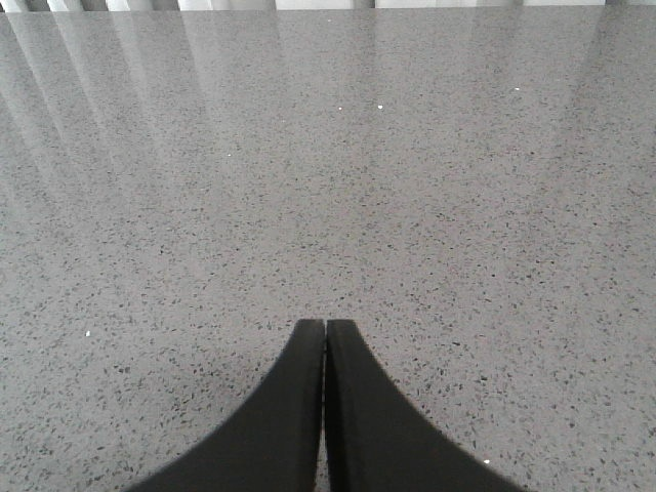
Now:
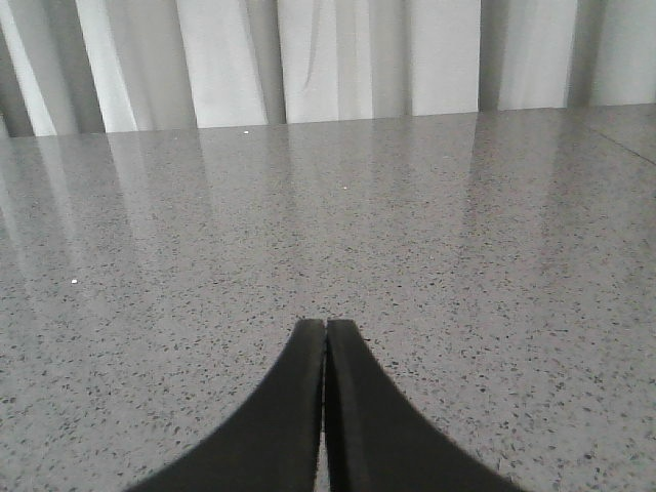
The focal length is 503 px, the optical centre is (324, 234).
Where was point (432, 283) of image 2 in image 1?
[529, 275]
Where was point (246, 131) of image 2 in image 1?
[329, 19]
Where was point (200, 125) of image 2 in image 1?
[279, 6]
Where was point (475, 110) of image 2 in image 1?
[600, 2]
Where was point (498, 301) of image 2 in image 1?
[600, 310]
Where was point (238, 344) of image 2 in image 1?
hidden
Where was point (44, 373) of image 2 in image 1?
[152, 341]
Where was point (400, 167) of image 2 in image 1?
[503, 93]
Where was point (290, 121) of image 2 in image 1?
[379, 5]
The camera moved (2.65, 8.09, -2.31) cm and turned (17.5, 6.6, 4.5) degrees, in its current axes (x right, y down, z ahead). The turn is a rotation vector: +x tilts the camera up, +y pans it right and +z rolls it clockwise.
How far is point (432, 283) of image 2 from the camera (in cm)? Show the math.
Same point in image 1: (529, 275)
Lens distortion: small
With the camera's turn undone = (529, 275) rotated by (-17.5, -6.6, -4.5) degrees = (484, 419)
Disparity in y = 419 - 283 = 136 px
Pixels from centre = 419 - 234 = 185 px
Depth = (focal length * move down - pixels from centre * move ahead) / disparity = (503 * 8.09 - 185 * (-2.31)) / 136 = (4069.27 - (-427.35)) / 136 = 4496.62 / 136 = 33.1 cm
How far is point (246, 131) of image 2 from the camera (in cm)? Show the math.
Same point in image 1: (329, 19)
Lens distortion: small
With the camera's turn undone = (329, 19) rotated by (-17.5, -6.6, -4.5) degrees = (262, 186)
Disparity in y = 186 - 131 = 55 px
Pixels from centre = 186 - 234 = -48 px
Depth = (focal length * move down - pixels from centre * move ahead) / disparity = (503 * 8.09 - (-48) * (-2.31)) / 55 = (4069.27 - 110.88) / 55 = 3958.39 / 55 = 72.0 cm
